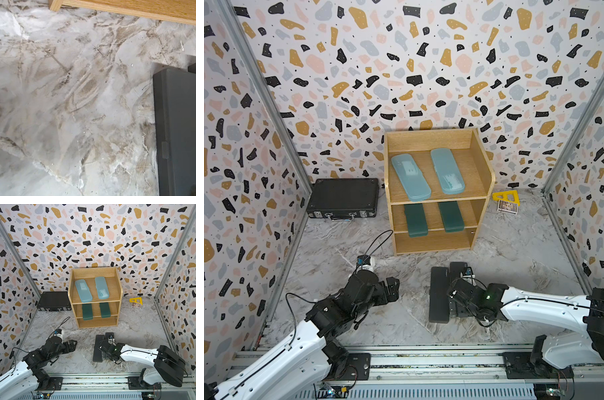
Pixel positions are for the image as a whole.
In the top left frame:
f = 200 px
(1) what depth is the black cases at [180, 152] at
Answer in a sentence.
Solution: It's about 255 mm away.
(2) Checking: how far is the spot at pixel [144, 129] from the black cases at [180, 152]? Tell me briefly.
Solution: Roughly 49 mm in a straight line.
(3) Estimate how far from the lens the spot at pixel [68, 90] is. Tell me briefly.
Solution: Estimated at 229 mm.
